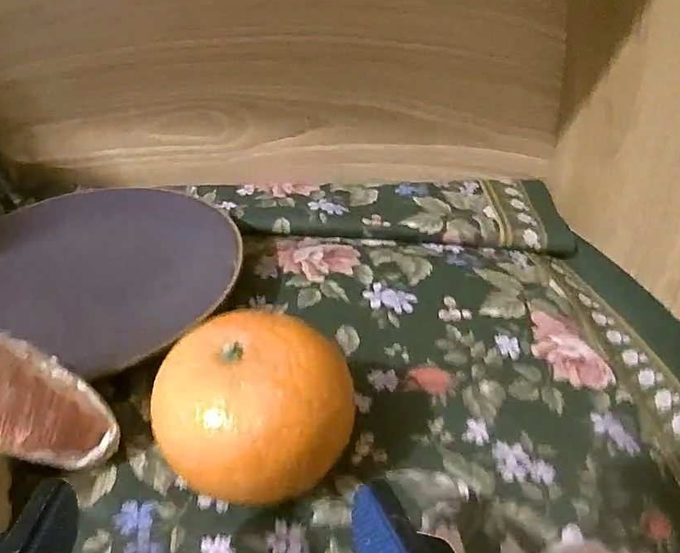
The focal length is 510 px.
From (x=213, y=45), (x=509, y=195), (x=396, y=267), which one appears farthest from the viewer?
(x=509, y=195)

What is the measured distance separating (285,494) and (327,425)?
0.085 ft

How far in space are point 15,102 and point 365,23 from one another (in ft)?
0.932

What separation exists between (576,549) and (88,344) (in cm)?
22.6

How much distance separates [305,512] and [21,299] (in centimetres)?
20.1

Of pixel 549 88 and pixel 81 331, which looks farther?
pixel 549 88

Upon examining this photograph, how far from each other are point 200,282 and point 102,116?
20.7 cm

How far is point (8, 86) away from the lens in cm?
33.5

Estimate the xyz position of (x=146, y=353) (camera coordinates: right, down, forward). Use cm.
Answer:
(-7.9, 3.1, 19.5)

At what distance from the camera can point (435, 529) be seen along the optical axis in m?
0.149

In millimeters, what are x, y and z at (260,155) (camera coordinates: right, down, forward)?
(-59, -97, 392)

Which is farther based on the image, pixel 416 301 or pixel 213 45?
pixel 213 45

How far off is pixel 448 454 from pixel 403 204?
0.705ft

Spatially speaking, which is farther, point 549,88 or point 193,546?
point 549,88

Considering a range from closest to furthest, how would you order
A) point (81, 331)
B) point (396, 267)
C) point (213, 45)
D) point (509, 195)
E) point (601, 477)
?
point (601, 477) < point (81, 331) < point (396, 267) < point (213, 45) < point (509, 195)

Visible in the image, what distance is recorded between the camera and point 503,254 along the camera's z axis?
0.334m

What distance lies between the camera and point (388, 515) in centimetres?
9.1

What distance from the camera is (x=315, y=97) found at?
373 millimetres

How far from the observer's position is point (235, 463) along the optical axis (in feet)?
0.448

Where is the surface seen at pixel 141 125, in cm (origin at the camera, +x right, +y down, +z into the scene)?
(-15.0, -12.5, 37.0)

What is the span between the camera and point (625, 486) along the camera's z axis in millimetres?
172

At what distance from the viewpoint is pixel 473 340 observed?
0.252 meters

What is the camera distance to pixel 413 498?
16.2cm
